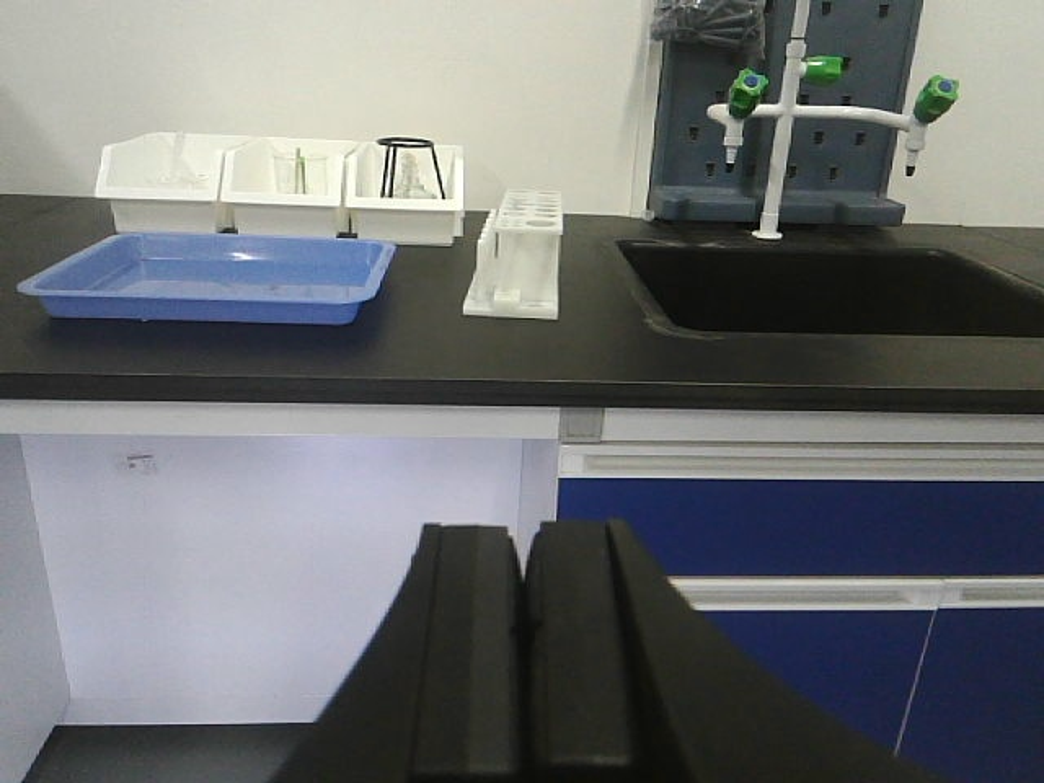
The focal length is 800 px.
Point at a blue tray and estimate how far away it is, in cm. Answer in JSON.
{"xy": [132, 276], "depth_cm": 92.1}
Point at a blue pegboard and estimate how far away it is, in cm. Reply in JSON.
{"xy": [839, 170], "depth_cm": 134.8}
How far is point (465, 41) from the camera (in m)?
1.277
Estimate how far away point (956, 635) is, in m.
0.829
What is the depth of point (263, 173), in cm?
121.6
